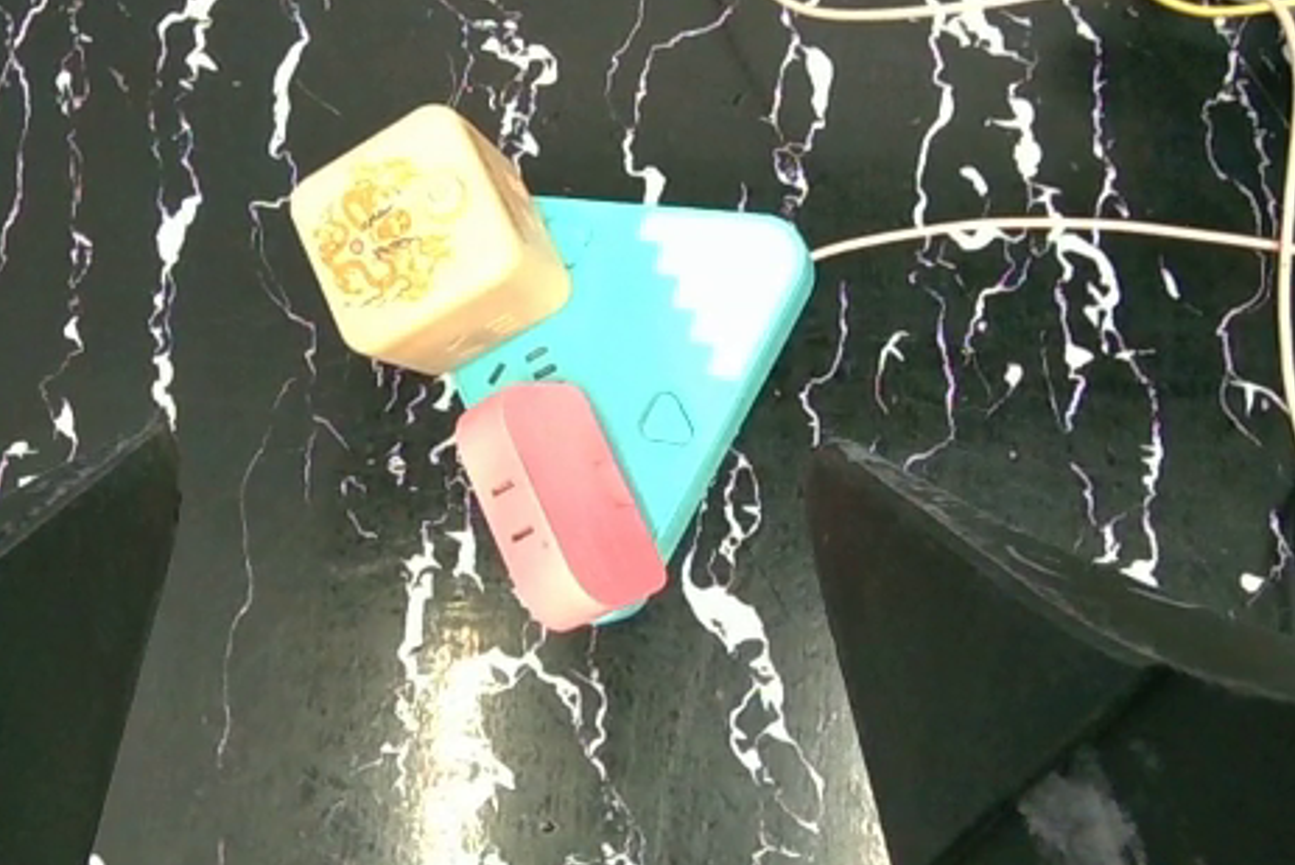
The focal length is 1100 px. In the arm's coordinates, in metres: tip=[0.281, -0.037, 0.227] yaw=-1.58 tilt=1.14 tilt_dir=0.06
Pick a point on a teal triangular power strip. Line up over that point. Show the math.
Teal triangular power strip: pixel (672, 328)
Spot straight below the gripper: (567, 535)
Error right in the picture: about 0.028 m
Error up in the picture: about 0.064 m
Picture right, in the arm's axes = (cos(yaw), sin(yaw)) = (cos(-1.58), sin(-1.58)) = (-0.009, -1.000)
Picture up, in the arm's axes = (-sin(yaw), cos(yaw)) = (1.000, -0.009)
Move = error right * picture right + error up * picture up = 0.028 * (-0.009, -1.000) + 0.064 * (1.000, -0.009) = (0.064, -0.029) m
Goal = tip + move = (0.281, -0.037) + (0.064, -0.029) = (0.345, -0.066) m
Length of the move = sqrt(0.064^2 + (-0.029)^2) = 0.070 m
Lined up to begin with (within 0.02 m)? 0.070 >= 0.02, so no
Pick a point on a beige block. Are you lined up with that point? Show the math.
Beige block: pixel (434, 264)
Spot straight below the gripper: (567, 535)
Error right in the picture: about -0.036 m
Error up in the picture: about 0.071 m
Picture right, in the arm's axes = (cos(yaw), sin(yaw)) = (cos(-1.58), sin(-1.58)) = (-0.009, -1.000)
Picture up, in the arm's axes = (-sin(yaw), cos(yaw)) = (1.000, -0.009)
Move = error right * picture right + error up * picture up = -0.036 * (-0.009, -1.000) + 0.071 * (1.000, -0.009) = (0.071, 0.035) m
Goal = tip + move = (0.281, -0.037) + (0.071, 0.035) = (0.352, -0.002) m
Length of the move = sqrt(0.071^2 + 0.035^2) = 0.079 m
Lined up (within 0.02 m)? 0.079 >= 0.02, so no
